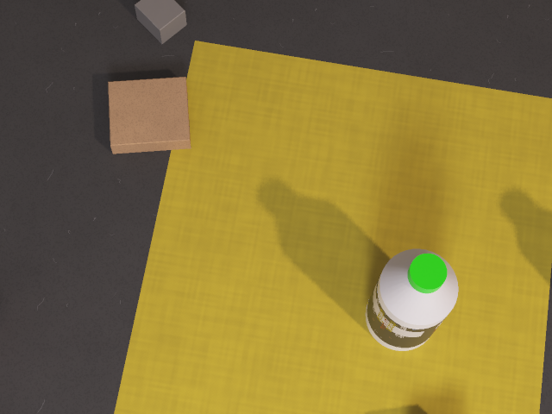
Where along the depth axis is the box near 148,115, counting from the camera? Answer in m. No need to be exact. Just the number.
1.02
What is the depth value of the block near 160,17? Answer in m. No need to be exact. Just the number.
1.04
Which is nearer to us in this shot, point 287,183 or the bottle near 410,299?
bottle near 410,299
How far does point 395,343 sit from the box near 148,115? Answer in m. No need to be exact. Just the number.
0.32
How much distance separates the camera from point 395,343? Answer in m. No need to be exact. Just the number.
0.94
